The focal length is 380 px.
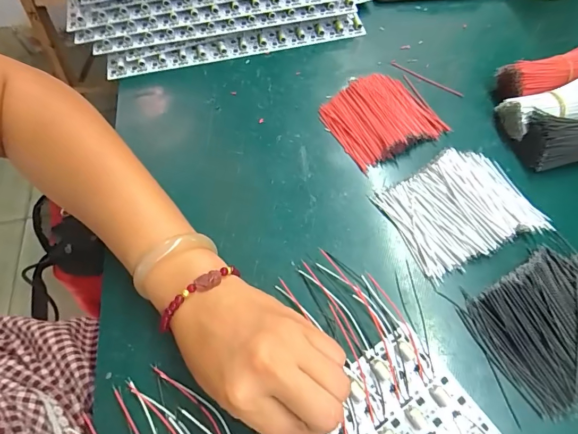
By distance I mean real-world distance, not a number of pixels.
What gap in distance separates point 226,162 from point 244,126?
4.6 cm

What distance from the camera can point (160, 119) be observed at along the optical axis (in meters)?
0.391

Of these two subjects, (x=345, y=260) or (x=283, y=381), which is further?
(x=345, y=260)

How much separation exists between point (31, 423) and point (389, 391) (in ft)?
0.942

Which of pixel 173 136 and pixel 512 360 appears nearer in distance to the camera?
pixel 512 360

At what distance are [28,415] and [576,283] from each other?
17.51 inches

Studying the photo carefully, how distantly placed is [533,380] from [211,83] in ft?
1.269

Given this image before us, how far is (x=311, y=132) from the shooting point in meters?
0.374

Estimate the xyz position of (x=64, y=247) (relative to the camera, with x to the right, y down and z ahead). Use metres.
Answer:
(-0.385, 0.052, 0.650)

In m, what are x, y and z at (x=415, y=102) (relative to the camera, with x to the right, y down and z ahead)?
(0.124, -0.112, 0.372)

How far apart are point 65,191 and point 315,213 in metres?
0.197

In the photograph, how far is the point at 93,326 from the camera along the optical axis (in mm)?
458

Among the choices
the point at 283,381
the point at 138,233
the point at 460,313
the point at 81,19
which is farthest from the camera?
the point at 81,19

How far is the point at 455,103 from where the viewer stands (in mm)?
378

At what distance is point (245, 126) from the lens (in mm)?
378

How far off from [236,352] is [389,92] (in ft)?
0.931

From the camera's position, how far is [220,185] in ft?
1.136

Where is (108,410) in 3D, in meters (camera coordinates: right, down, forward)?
(-0.125, 0.134, 0.262)

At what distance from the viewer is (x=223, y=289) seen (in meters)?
0.251

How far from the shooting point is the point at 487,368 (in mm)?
268

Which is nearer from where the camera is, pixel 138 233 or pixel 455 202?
pixel 138 233

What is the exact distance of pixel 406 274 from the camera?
0.988 ft

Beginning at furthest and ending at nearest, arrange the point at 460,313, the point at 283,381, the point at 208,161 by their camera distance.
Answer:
the point at 208,161, the point at 460,313, the point at 283,381
